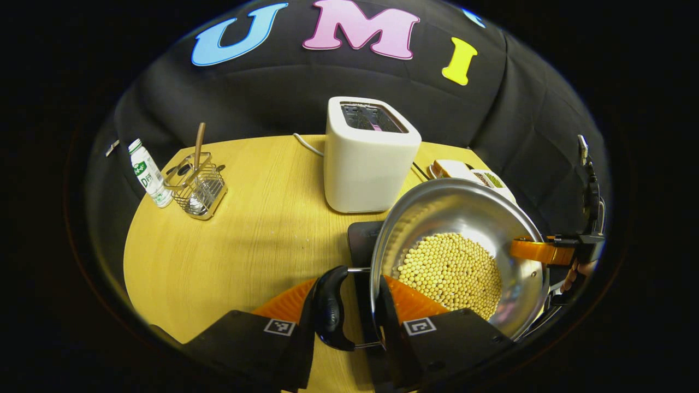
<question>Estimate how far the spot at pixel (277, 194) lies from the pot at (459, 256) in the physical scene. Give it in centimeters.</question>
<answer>33.3</answer>
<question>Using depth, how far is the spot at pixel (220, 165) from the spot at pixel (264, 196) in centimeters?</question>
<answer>20.5</answer>
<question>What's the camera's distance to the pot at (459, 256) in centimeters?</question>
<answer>19.5</answer>
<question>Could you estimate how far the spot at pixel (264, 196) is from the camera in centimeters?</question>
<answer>31.6</answer>
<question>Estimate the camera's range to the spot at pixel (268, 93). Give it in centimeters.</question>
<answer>43.0</answer>
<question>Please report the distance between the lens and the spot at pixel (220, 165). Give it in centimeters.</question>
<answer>36.0</answer>
